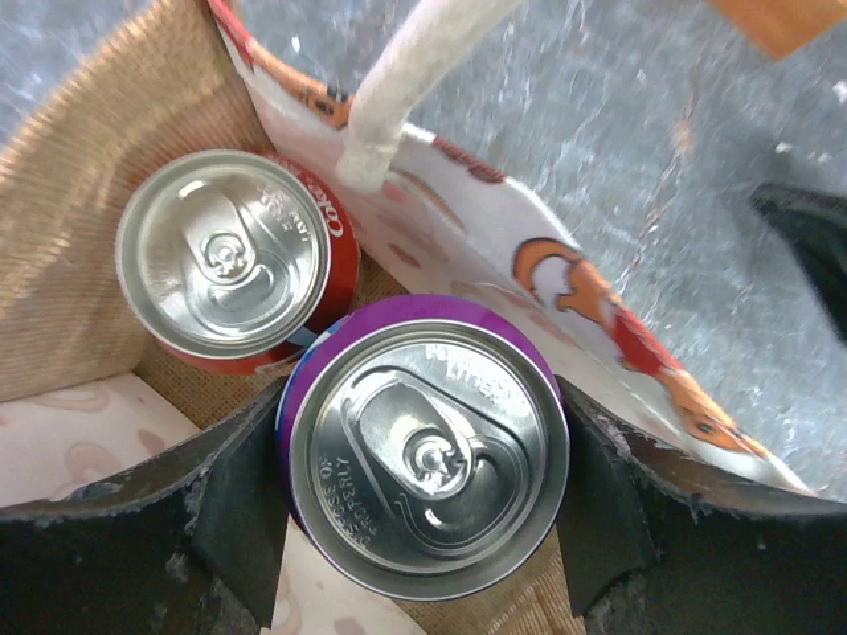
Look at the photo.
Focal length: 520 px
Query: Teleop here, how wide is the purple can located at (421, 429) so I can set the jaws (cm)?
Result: 5.6cm wide.
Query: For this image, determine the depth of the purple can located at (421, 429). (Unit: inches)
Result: 4.0in, roughly.
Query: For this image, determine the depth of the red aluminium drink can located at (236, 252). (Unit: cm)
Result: Around 13.3cm.
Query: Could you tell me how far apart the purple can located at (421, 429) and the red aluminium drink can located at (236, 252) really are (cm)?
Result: Straight line: 6.9cm.
